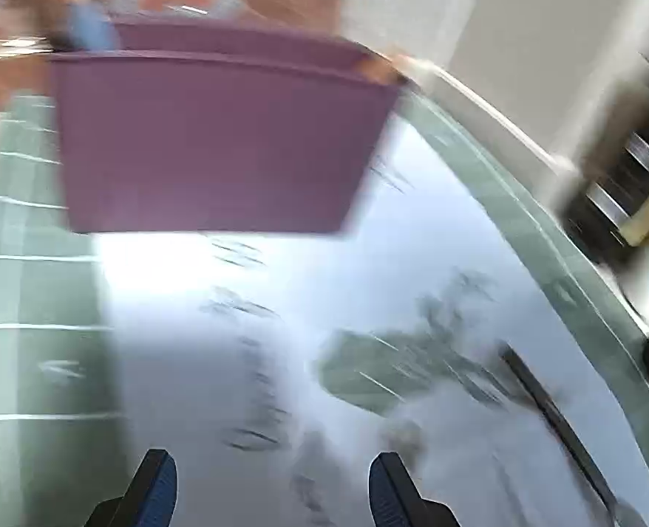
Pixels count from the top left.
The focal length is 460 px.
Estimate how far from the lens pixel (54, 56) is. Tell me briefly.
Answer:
Roughly 16.2 centimetres from the viewpoint.
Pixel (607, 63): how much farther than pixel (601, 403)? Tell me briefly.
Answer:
I'd say 7.7 centimetres.
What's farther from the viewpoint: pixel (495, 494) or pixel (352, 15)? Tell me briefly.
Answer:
Probably pixel (352, 15).
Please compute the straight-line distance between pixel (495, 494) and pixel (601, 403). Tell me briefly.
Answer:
approx 12.9 centimetres
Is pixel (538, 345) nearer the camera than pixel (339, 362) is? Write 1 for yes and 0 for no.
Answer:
0
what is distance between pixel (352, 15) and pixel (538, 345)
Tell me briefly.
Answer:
Looks like 36.2 centimetres.
